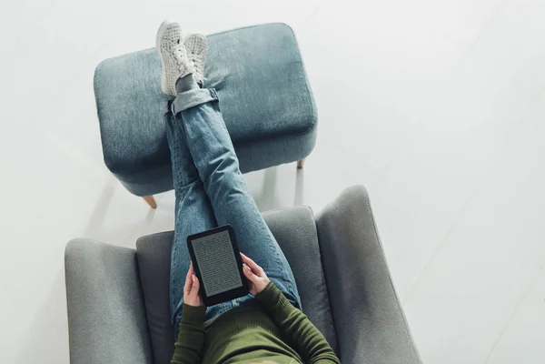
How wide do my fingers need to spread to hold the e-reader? about 0.11 meters
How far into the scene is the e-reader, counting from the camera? about 1.74 meters
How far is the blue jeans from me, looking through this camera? about 1.89 meters
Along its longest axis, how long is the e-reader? about 0.17 meters
